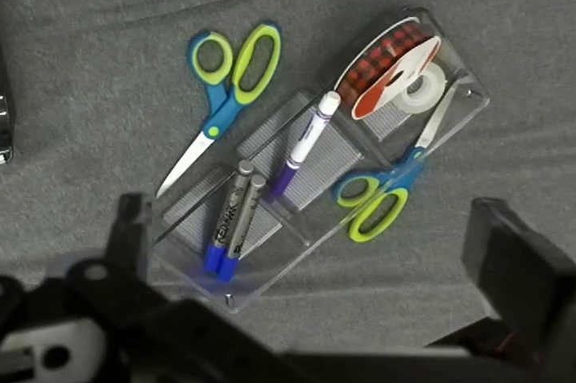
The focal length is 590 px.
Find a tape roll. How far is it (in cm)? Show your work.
Position in the image: (416, 100)
Edge pixels: (405, 111), (443, 72)
Size in the image = √((443 − 405)² + (111 − 72)²) = 54 px
True size ≈ 5.1 cm
Depth = focal length × true size ÷ size in the image = 590 × 5.1 ÷ 54 = 55.7 cm
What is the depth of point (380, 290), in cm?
72.1
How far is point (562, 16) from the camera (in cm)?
59.2
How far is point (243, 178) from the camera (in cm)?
58.3
